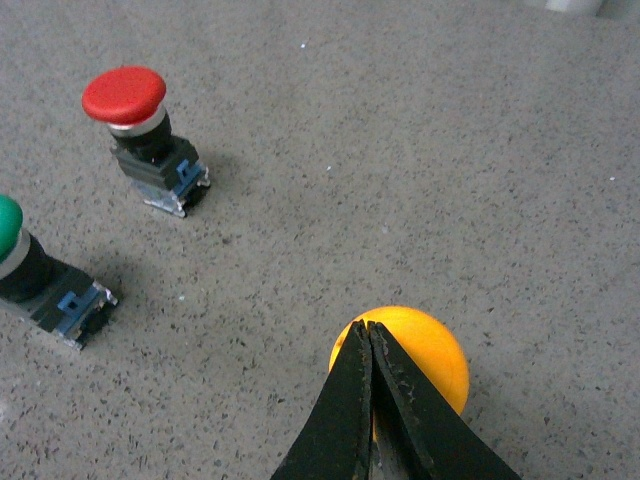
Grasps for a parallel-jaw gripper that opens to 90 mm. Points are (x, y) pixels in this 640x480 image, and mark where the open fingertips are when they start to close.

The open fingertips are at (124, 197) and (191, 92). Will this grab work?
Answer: Yes

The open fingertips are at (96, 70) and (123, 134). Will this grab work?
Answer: No

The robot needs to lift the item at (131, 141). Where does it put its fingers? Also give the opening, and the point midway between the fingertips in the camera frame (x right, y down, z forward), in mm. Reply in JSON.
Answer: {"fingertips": [[88, 158], [198, 115]], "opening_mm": 61, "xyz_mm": [-94, -58, 212]}

